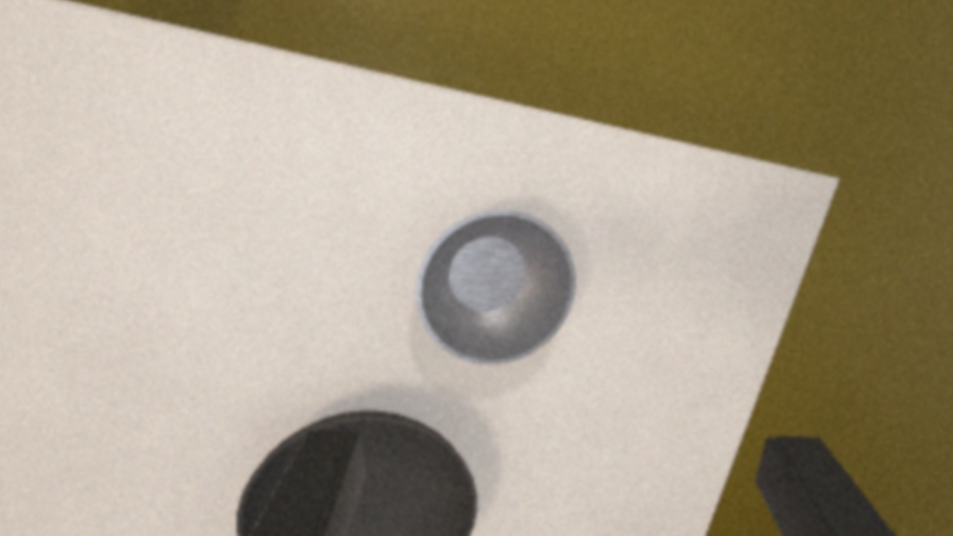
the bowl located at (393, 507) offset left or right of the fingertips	Left: 9 centimeters.
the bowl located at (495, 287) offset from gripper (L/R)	Left: 2 centimeters.
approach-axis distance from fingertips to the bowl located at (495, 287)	22 centimeters.
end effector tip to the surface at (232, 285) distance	26 centimeters.
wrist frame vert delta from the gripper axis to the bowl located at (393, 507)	Down: 23 centimeters.
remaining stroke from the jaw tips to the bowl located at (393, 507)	19 centimeters.
